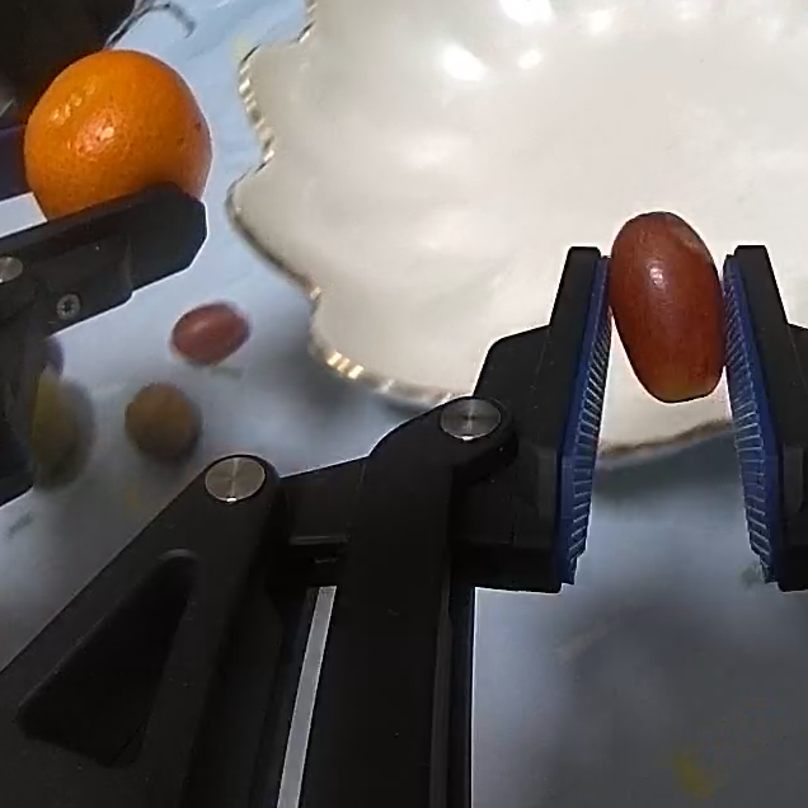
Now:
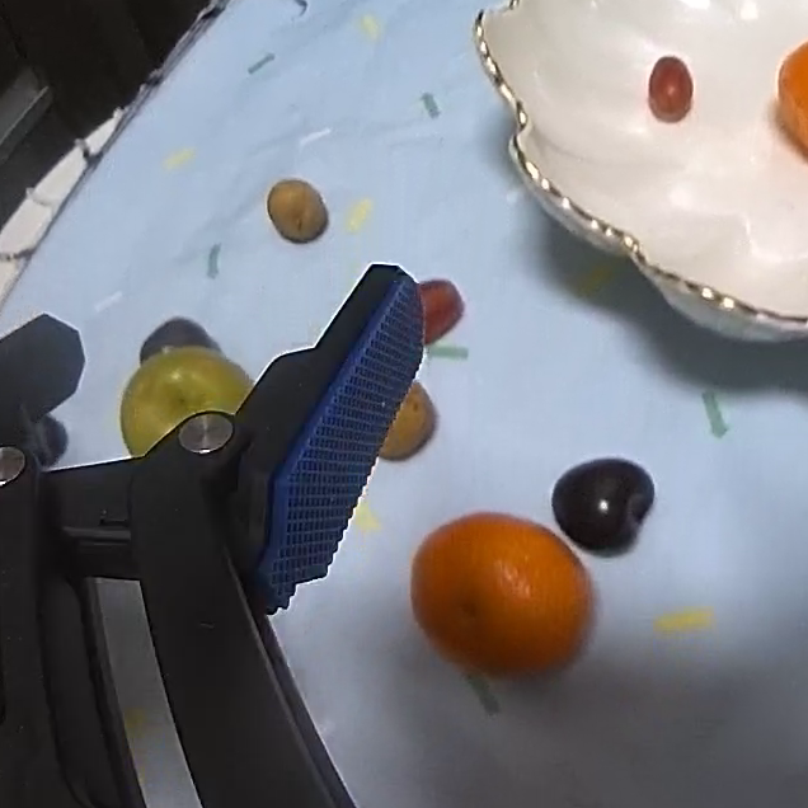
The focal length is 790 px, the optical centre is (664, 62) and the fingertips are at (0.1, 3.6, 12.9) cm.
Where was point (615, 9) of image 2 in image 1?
[432, 31]
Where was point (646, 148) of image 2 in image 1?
[437, 178]
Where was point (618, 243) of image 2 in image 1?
[306, 298]
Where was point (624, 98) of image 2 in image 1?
[429, 125]
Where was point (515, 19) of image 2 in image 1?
[299, 52]
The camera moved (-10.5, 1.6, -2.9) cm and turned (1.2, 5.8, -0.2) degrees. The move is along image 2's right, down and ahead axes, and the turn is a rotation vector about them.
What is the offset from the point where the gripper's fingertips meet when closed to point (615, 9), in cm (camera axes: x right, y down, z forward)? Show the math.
In image 1: (432, 31)
Lens distortion: small
Without the rotation = (432, 31) rotated by (-1.2, -5.8, 0.2) degrees = (342, 46)
Disparity in x = 342 - 615 = -273 px
Pixels from centre = 342 - 664 = -322 px
Depth = (focal length * move right - pixels from centre * move ahead) / disparity = (790 * (-10.5) - (-322) * (-2.9)) / (-273) = (-8295 - 933.8) / (-273) = -9228.8 / (-273) = 33.8 cm
Right of the camera = (x - centre x) * depth / focal length = (615 - 664) * 33.8 / 790 = -2.1 cm
Down from the camera = (y - centre y) * depth / focal length = (9 - 62) * 33.8 / 790 = -2.3 cm
From the fingertips = (right, down, depth) - fingertips = (-2.1, -2.3, 33.8) - (0.1, 3.6, 12.9) = (-2.2, -5.9, 20.9) cm
Between the fingers? no
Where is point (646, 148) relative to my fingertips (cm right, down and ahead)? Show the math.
In image 1: (437, 178)
Lens distortion: small
Without the rotation = (437, 178) rotated by (-1.2, -5.8, 0.2) degrees = (346, 198)
Disparity in x = 346 - 646 = -300 px
Pixels from centre = 346 - 664 = -318 px
Depth = (focal length * move right - pixels from centre * move ahead) / disparity = (790 * (-10.5) - (-318) * (-2.9)) / (-300) = (-8295 - 922.2) / (-300) = -9217.2 / (-300) = 30.7 cm
Right of the camera = (x - centre x) * depth / focal length = (646 - 664) * 30.7 / 790 = -0.7 cm
Down from the camera = (y - centre y) * depth / focal length = (148 - 62) * 30.7 / 790 = 3.3 cm
From the fingertips = (right, down, depth) - fingertips = (-0.7, 3.3, 30.7) - (0.1, 3.6, 12.9) = (-0.8, -0.3, 17.8) cm
Between the fingers? no
